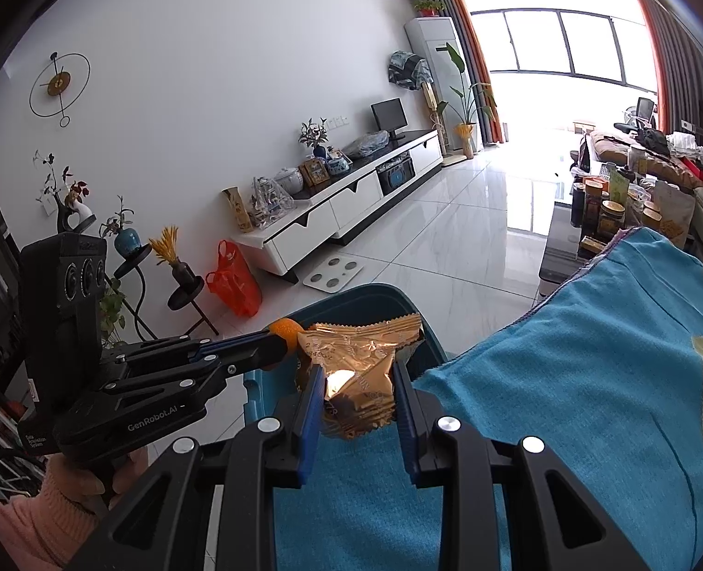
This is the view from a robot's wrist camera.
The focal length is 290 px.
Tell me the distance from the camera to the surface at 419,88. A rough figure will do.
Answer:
Close to 2.4 m.
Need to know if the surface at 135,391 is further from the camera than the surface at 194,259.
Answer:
no
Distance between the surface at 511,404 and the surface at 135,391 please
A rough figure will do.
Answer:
I'd say 0.2 m.
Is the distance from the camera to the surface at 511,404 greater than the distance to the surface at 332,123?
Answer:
no
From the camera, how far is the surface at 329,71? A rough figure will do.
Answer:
Depth: 1.8 m.
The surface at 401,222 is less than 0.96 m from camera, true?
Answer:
no
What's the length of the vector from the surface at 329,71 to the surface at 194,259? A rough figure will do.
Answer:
They're about 1.7 m apart.
